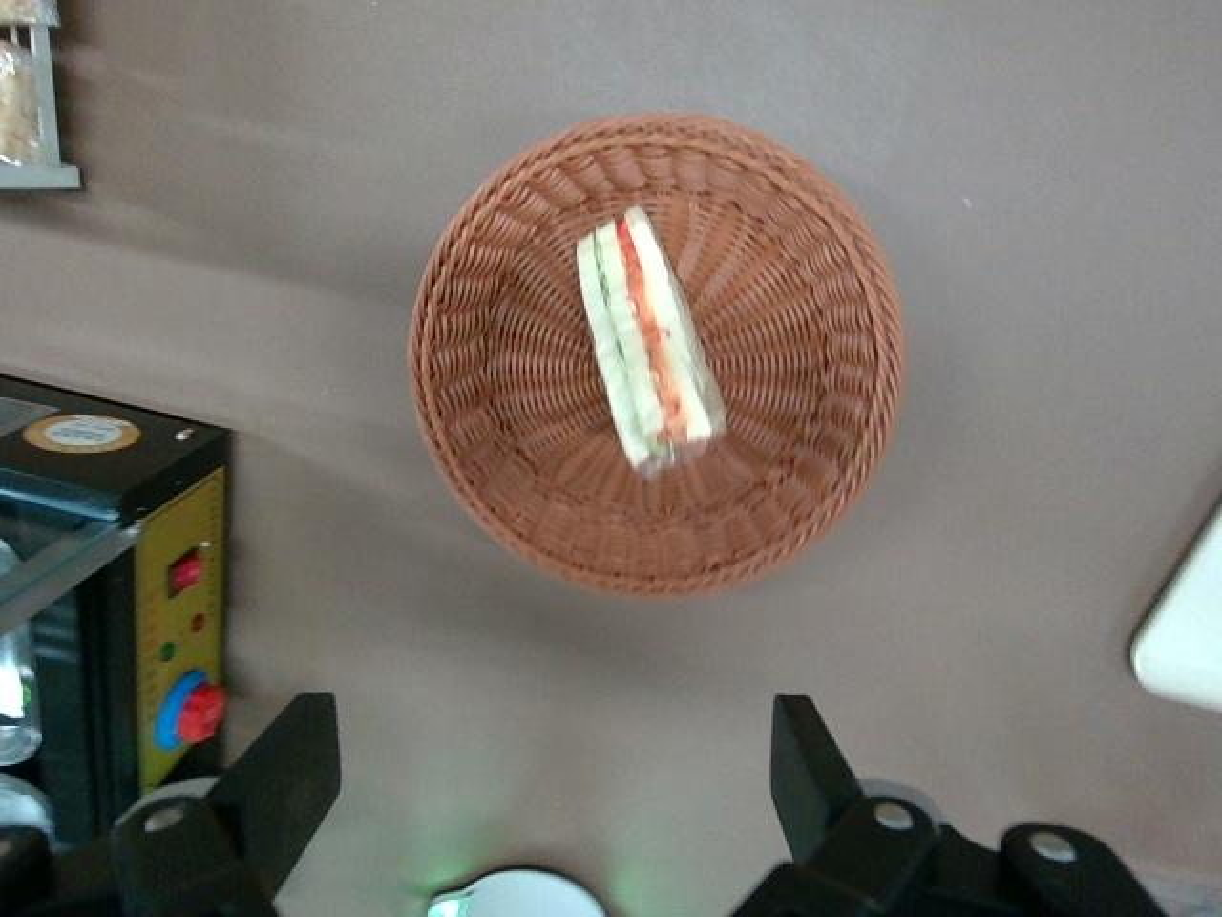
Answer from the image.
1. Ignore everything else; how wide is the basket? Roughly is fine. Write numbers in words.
Twenty-nine centimetres
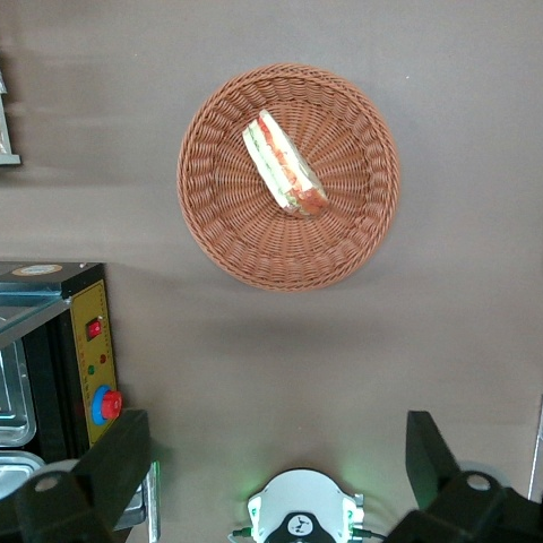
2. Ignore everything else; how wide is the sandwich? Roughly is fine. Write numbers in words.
Five centimetres
